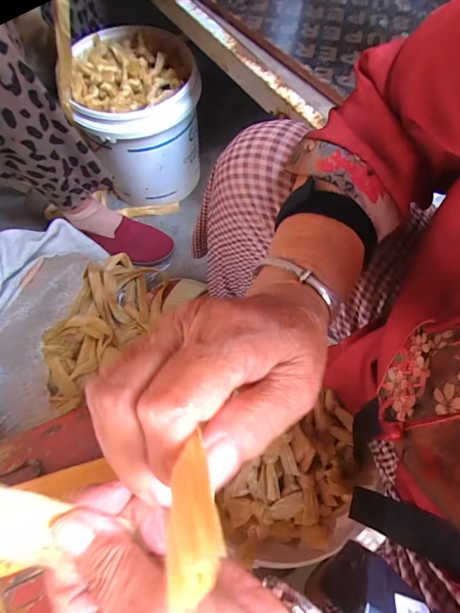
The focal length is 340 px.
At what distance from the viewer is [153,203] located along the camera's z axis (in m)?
0.793

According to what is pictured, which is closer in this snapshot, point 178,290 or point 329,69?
point 329,69

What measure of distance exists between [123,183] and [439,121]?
0.666m

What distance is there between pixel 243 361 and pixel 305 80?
1.513ft

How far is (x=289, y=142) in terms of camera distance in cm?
28.8

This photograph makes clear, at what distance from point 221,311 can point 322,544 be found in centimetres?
34.7

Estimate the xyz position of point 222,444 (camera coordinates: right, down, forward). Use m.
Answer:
(-0.002, 0.046, 0.112)

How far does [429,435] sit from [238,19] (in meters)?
0.566

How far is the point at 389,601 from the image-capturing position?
16.0cm

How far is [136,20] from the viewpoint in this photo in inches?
26.38

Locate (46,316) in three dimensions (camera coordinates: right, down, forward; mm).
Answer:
(-301, 16, 557)

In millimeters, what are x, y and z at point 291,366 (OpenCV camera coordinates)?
(25, 25, 139)

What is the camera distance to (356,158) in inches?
8.86

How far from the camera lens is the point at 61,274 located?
56.3 centimetres

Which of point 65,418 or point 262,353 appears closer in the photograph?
point 262,353

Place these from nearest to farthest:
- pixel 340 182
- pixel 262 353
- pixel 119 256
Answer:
1. pixel 262 353
2. pixel 340 182
3. pixel 119 256

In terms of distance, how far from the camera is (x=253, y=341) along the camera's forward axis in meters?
0.125

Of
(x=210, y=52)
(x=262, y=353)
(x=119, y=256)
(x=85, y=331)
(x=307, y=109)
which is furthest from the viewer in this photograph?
(x=119, y=256)

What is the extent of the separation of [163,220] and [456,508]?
747 millimetres

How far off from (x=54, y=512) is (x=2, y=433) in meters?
0.470

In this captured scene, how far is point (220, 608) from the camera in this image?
0.421ft

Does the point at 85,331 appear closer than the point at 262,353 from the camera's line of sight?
No

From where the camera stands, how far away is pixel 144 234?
0.737m
